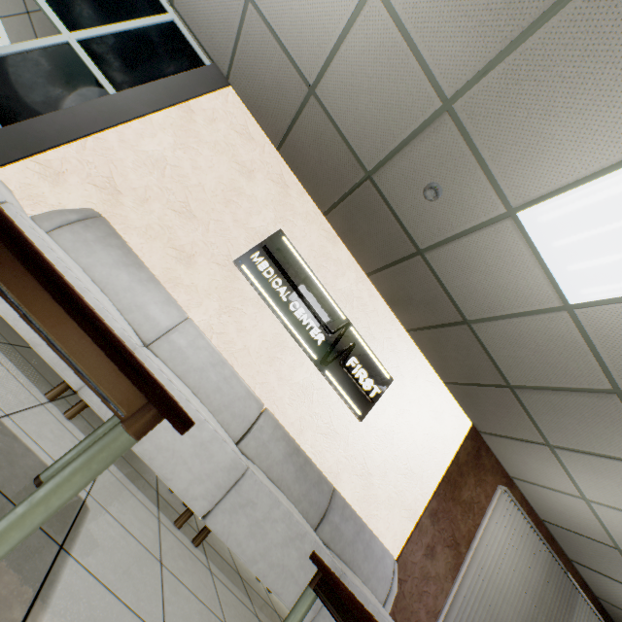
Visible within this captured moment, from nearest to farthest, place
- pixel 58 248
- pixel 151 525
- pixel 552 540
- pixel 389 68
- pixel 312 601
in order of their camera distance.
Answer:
pixel 312 601 → pixel 151 525 → pixel 58 248 → pixel 389 68 → pixel 552 540

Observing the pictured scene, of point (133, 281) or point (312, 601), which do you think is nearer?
point (312, 601)

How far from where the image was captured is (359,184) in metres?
3.46

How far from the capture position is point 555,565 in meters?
4.93

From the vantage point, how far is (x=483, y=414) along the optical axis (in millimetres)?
4453

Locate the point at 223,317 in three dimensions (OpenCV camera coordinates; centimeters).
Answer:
(-95, 7, 336)

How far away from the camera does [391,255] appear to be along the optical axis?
377 cm

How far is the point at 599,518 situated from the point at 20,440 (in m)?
6.25

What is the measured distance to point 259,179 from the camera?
3.83 metres

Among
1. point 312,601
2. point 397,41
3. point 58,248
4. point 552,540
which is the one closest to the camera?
point 312,601

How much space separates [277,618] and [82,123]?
477cm

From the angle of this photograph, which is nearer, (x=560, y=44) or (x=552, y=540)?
(x=560, y=44)

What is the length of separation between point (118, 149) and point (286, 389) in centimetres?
306

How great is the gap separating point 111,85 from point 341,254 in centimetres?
315

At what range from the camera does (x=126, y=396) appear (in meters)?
0.80

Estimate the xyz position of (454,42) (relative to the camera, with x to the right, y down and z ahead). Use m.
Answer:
(0.99, -1.86, 2.16)

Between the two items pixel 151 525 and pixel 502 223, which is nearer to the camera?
pixel 151 525

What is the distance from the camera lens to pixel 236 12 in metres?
3.16

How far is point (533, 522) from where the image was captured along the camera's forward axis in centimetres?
506

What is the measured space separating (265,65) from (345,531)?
16.5 feet

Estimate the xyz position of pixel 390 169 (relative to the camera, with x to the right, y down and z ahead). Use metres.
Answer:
(0.78, -1.40, 3.08)

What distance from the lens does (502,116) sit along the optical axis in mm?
2225

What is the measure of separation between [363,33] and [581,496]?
232 inches
